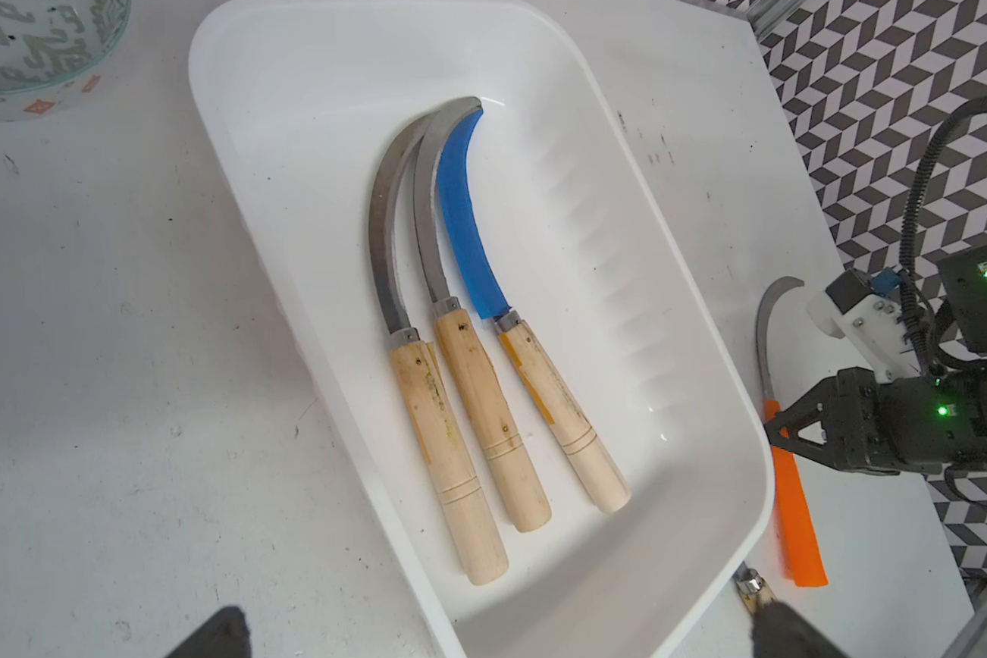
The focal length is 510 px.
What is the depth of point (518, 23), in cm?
35.8
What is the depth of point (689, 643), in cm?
34.9
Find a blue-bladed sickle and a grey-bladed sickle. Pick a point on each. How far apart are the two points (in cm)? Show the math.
Blue-bladed sickle: pixel (578, 438), depth ≈ 33.0 cm
Grey-bladed sickle: pixel (400, 151), depth ≈ 34.0 cm
Difference in the image plane ≈ 21.2 cm
Depth difference = 34.0 - 33.0 = 1.0 cm
Distance = sqrt(difference in the image plane^2 + depth difference^2) = sqrt(21.2^2 + 1.0^2) = 21.2 cm
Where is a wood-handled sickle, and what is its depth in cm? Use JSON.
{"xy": [421, 384], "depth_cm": 28.9}
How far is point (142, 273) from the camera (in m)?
0.251
